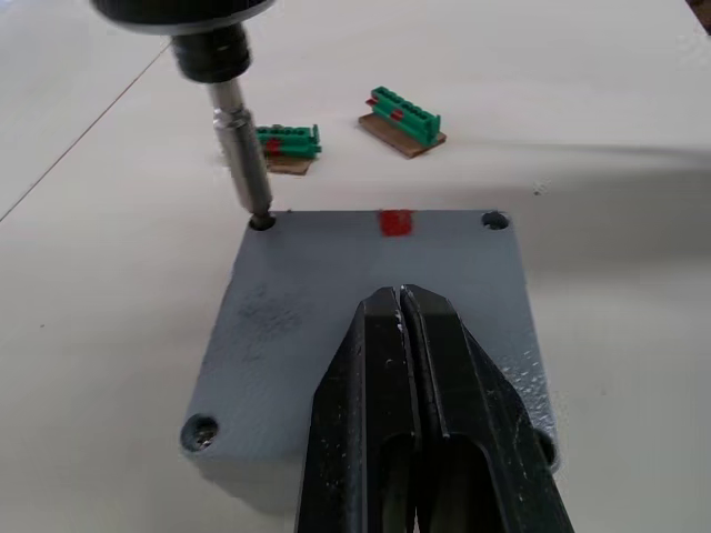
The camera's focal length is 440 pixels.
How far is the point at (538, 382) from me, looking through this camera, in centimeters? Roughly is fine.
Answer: Approximately 9 centimeters.
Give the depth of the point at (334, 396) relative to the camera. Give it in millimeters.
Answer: Approximately 71 millimeters.
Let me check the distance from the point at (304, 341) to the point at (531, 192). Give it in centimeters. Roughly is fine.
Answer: Approximately 15 centimeters.
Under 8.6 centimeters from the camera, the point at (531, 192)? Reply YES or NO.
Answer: NO.
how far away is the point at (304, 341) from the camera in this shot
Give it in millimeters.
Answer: Approximately 101 millimeters.
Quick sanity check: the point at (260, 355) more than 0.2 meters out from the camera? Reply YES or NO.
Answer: NO.
